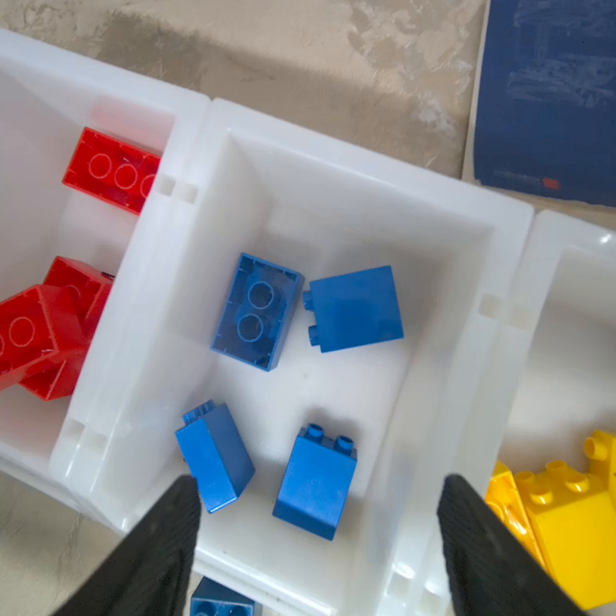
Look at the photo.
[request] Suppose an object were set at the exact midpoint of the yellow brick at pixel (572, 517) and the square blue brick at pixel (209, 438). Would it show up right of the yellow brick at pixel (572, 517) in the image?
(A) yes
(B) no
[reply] B
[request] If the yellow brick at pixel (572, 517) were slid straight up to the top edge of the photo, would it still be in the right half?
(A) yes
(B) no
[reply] A
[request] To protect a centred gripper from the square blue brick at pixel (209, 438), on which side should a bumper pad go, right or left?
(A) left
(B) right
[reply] A
